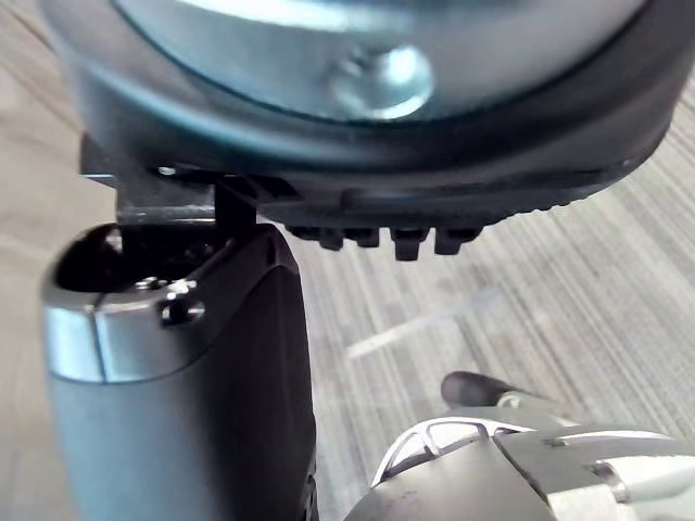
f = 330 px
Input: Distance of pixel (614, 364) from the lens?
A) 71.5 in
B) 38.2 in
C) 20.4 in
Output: C) 20.4 in
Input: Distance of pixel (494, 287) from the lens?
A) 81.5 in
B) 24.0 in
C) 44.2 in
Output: B) 24.0 in
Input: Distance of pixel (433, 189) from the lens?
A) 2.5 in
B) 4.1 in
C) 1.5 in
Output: A) 2.5 in
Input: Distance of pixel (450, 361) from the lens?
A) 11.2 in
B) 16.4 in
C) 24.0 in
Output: C) 24.0 in
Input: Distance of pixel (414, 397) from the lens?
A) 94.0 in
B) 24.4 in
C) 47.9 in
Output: B) 24.4 in
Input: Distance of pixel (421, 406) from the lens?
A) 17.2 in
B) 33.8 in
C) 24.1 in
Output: C) 24.1 in
